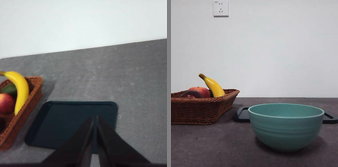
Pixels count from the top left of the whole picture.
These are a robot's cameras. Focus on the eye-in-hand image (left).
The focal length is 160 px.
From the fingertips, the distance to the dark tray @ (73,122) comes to 36.9 cm.
